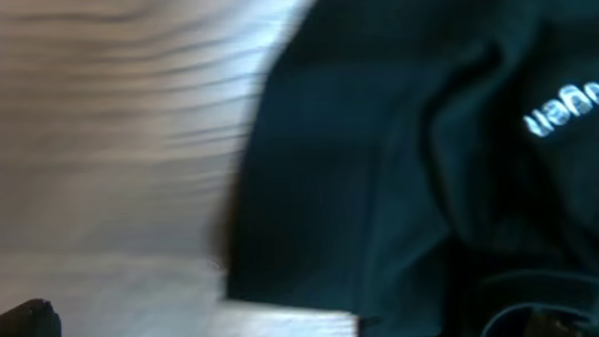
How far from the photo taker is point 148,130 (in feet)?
0.65

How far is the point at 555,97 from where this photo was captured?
170mm

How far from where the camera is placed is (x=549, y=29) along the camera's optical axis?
0.616 feet

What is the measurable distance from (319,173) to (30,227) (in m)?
0.12

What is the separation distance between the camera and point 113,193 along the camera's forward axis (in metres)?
0.20

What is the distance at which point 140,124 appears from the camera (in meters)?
0.20

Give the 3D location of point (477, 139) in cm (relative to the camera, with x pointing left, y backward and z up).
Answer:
(-7.4, -20.3, 1.2)

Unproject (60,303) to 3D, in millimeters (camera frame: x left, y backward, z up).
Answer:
(102, -206, -57)

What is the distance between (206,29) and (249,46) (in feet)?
0.06

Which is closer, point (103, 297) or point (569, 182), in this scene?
point (569, 182)

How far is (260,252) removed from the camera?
0.697 feet

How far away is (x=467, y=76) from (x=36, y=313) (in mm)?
172

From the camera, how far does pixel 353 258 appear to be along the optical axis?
0.21 m

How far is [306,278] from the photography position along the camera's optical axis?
0.701ft

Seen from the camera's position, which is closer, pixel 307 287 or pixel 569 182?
pixel 569 182

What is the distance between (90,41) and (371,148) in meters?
0.12

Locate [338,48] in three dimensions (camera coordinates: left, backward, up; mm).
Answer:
(-16, -198, 49)

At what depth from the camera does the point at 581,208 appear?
0.536 ft

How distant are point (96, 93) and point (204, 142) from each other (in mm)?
47

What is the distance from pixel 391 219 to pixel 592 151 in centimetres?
8.1

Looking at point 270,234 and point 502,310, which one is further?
point 270,234
